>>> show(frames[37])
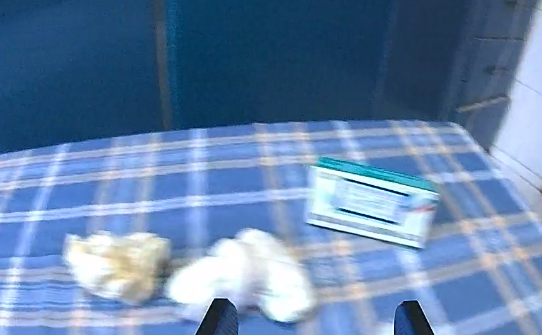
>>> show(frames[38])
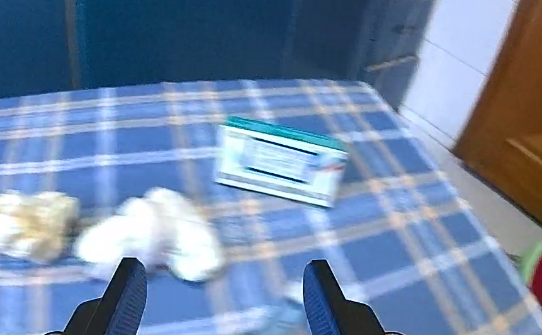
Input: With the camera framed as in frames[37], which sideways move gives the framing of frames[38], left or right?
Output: Right.
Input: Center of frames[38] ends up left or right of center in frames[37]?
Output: Right.
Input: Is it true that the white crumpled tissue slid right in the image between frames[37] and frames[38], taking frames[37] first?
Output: No.
